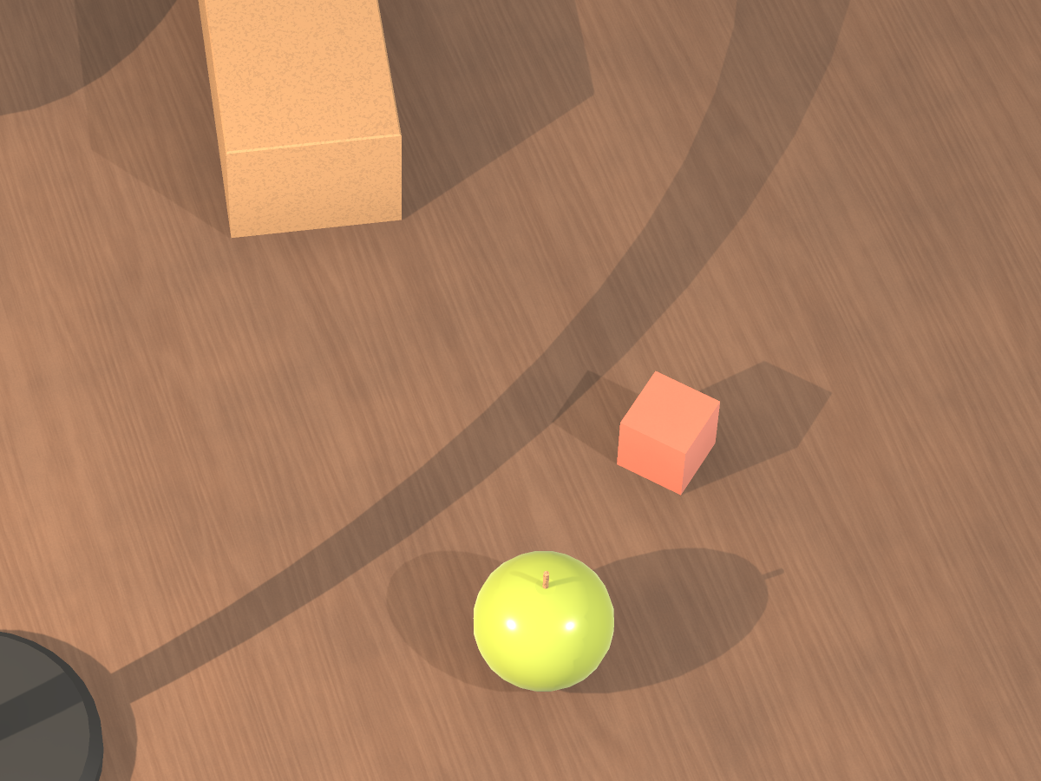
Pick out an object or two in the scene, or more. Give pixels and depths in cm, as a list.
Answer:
- block (668,432): 167.8 cm

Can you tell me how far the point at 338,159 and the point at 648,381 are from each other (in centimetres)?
17.8

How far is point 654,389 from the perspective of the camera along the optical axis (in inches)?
66.60

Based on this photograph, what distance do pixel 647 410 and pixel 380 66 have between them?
0.210 metres

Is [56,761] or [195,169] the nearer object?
[56,761]

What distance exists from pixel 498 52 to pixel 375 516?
10.80 inches

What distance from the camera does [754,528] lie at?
5.543ft

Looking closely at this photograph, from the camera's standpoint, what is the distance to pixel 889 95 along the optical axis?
6.019 ft

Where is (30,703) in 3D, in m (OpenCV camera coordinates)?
(-0.206, 0.132, 1.608)

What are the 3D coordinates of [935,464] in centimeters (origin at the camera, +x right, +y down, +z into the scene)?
(18.6, 3.3, 171.2)

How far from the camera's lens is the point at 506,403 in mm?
1725

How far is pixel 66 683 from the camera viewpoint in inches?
63.55

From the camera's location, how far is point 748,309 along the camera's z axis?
5.771 feet

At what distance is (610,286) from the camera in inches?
69.47

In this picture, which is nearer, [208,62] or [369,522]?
[369,522]

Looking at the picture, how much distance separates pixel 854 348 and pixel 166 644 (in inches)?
13.63

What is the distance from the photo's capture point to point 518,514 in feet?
5.547
